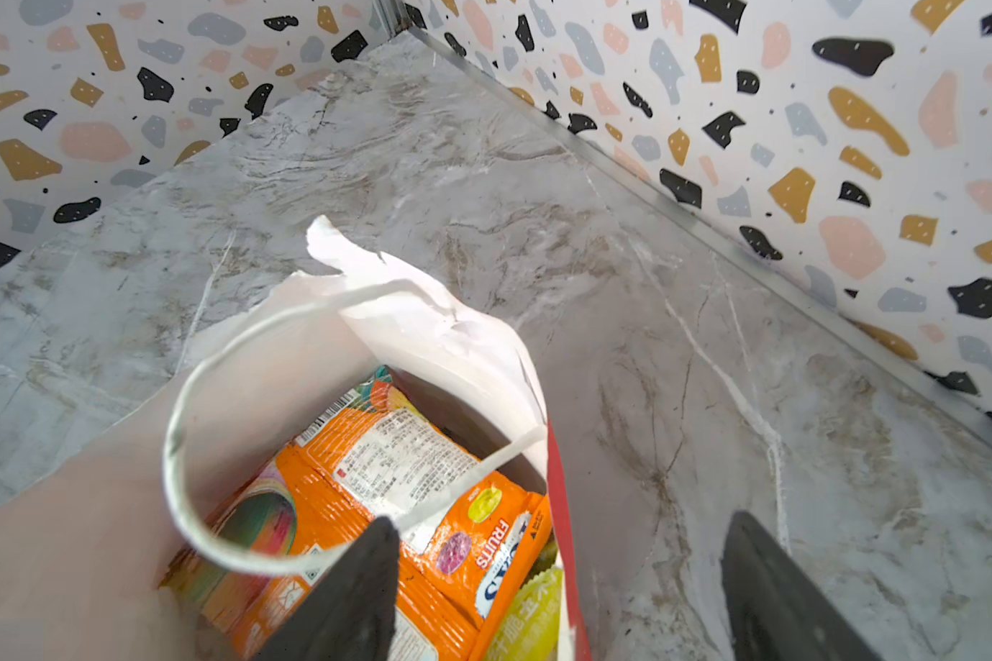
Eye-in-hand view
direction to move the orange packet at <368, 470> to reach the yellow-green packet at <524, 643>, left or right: right
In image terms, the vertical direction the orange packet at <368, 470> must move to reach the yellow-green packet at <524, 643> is down.
